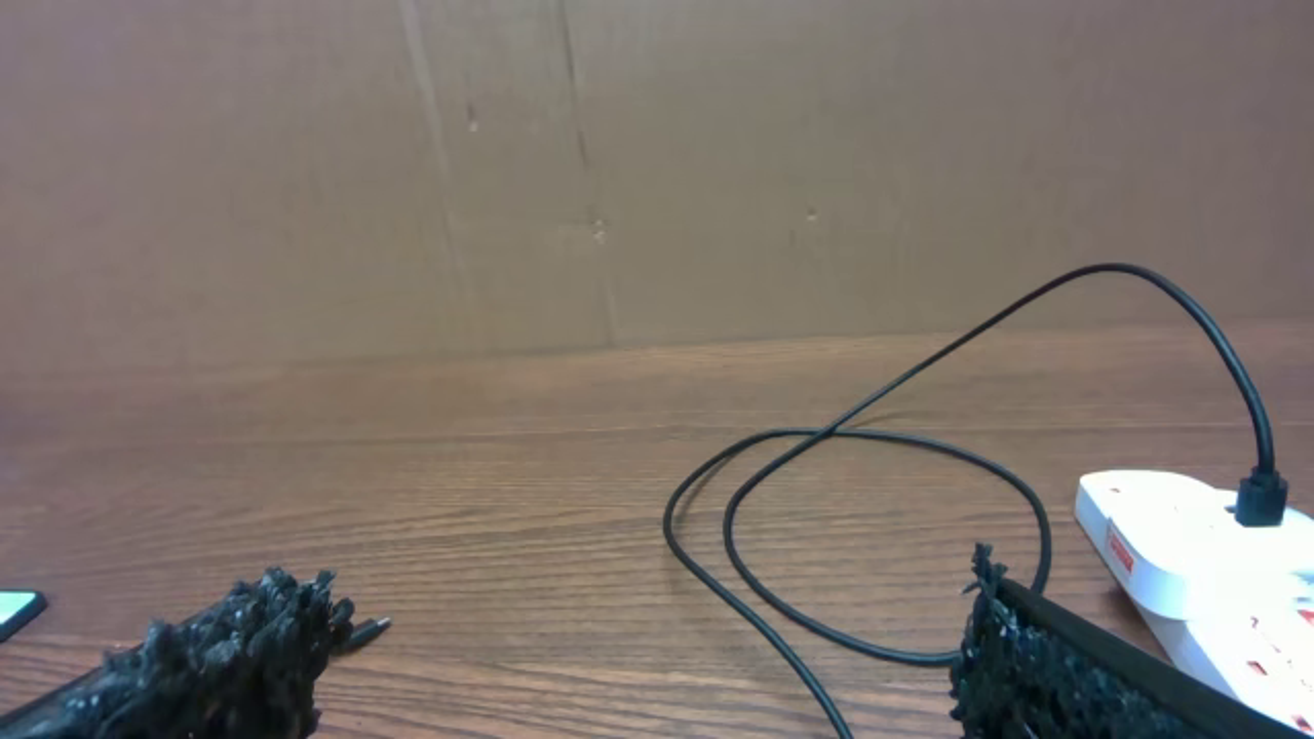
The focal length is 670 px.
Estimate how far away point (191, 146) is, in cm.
65.3
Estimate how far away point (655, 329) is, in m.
0.648
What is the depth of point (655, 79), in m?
0.555
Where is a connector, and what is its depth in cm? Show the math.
Pixel: (1261, 495)
Edge pixels: (1257, 525), (1265, 473)
Size in pixels = sqrt((1265 - 1257)**2 + (525 - 473)**2) = 53 px
Physical size ~ 2.2 cm
Depth = focal length * physical size / size in pixels = 670 * 2.2 / 53 = 27.8 cm
